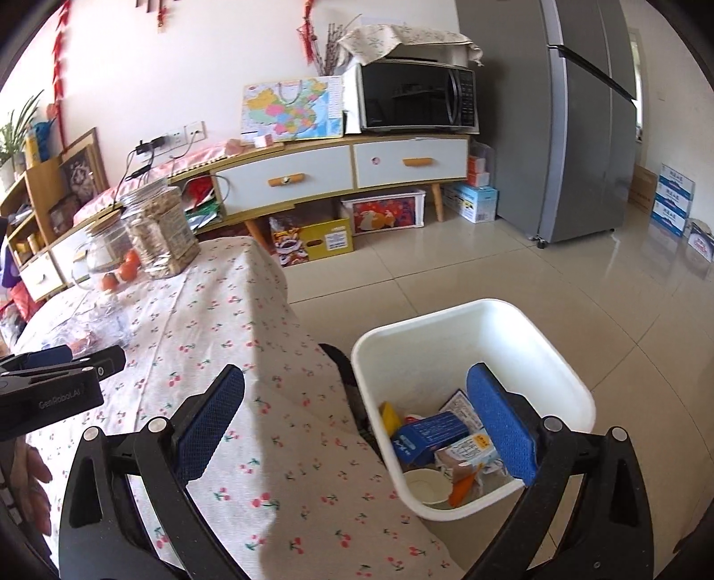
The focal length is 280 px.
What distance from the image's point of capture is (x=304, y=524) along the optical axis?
138 millimetres

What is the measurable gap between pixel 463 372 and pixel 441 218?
2.958 feet

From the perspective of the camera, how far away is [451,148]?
3.065 feet

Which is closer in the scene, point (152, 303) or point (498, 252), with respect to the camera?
point (152, 303)

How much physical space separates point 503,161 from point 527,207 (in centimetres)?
22.6

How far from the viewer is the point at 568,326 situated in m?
0.599

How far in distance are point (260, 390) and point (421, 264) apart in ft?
2.541

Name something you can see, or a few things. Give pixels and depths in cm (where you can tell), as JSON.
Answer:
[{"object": "blue box", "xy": [431, 433], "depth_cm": 34.8}, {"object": "white trash bin", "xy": [558, 379], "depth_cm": 23.9}, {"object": "paper cup", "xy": [426, 486], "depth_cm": 30.9}, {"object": "microwave", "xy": [415, 96], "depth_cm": 75.7}, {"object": "fridge", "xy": [576, 116]}, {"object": "sideboard", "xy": [339, 174], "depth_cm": 90.8}]

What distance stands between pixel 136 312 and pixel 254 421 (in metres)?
0.272

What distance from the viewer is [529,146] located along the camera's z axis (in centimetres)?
79.4

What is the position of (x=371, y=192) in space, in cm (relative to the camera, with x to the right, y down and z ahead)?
(5.9, -38.7, 103.0)

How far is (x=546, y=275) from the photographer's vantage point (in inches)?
31.08

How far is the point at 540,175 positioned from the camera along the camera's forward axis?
31.50 inches

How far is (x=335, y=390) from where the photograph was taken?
33.5 cm

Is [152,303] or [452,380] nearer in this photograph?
[152,303]

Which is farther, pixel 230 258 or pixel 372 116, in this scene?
pixel 372 116

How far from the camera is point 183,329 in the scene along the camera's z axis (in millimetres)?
265

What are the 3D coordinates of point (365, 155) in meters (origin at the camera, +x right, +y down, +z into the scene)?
(0.031, -0.476, 0.887)
